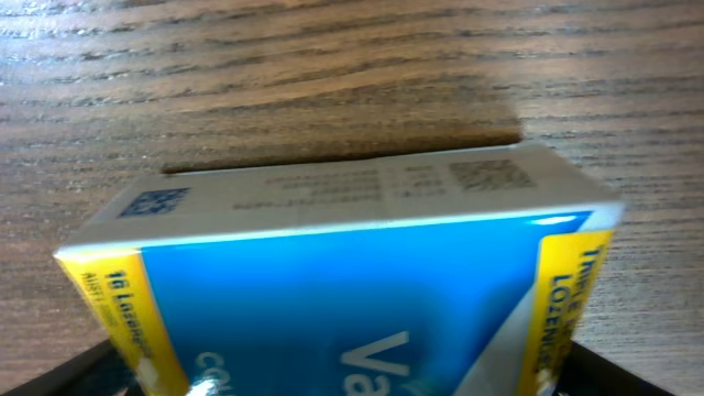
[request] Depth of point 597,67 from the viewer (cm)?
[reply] Estimated at 6.8 cm.
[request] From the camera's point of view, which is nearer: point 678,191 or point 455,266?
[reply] Point 455,266 is closest.
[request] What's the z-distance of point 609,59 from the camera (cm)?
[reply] 6.7 cm or so.
